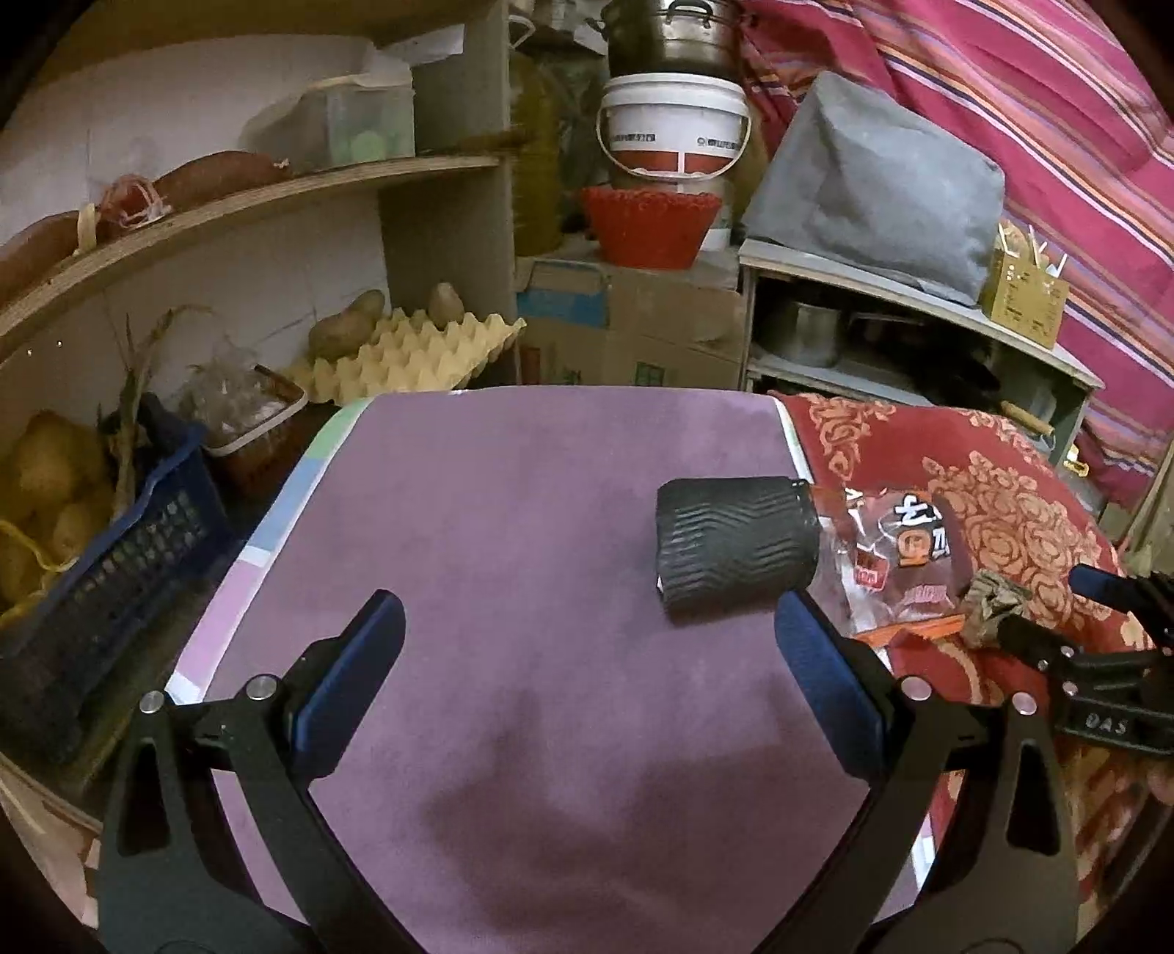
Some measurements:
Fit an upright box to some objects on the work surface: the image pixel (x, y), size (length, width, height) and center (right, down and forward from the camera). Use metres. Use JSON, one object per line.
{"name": "black textured cylinder", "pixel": [724, 544], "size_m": [0.074, 0.056, 0.051], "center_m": [0.066, 0.034, 0.205]}

